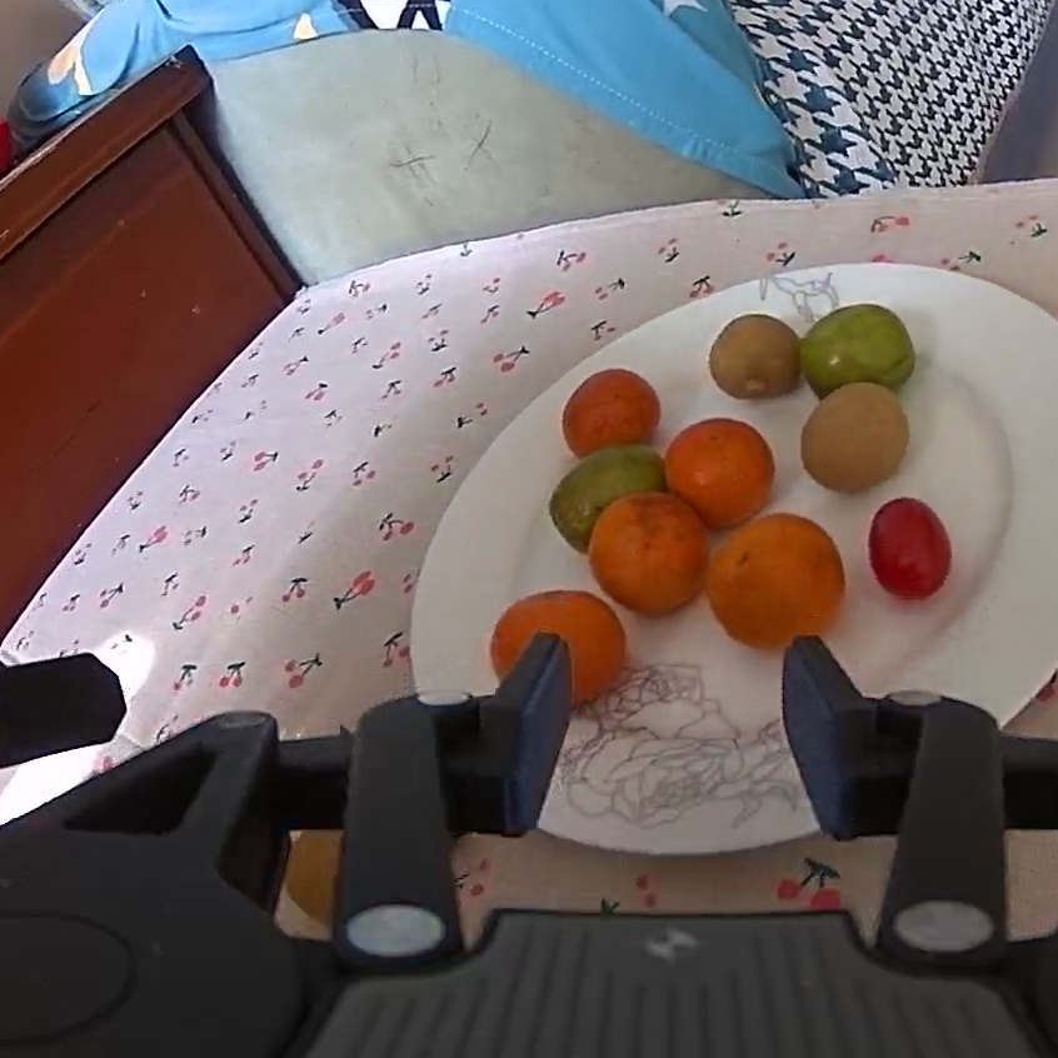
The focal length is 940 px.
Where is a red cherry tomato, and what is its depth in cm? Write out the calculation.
Position in the image: (906, 537)
Opposite edges: (909, 498), (909, 599)
Size in the image = 599 − 498 = 101 px
True size ≈ 2.4 cm
Distance = focal length × true size / size in the image = 940 × 2.4 / 101 = 22.3 cm
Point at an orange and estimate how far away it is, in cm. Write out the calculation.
Position in the image: (774, 577)
Opposite edges: (710, 601), (841, 560)
Size in the image = √((841 − 710)² + (601 − 560)²) = 137 px
True size ≈ 3.3 cm
Distance = focal length × true size / size in the image = 940 × 3.3 / 137 = 22.6 cm
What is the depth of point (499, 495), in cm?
30.1
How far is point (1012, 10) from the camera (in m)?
0.747
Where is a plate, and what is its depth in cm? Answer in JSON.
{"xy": [677, 763], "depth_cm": 20.2}
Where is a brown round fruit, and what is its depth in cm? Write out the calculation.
Position in the image: (857, 429)
Opposite edges: (804, 465), (903, 412)
Size in the image = √((903 − 804)² + (465 − 412)²) = 112 px
True size ≈ 3.0 cm
Distance = focal length × true size / size in the image = 940 × 3.0 / 112 = 25.2 cm
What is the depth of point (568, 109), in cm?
38.5
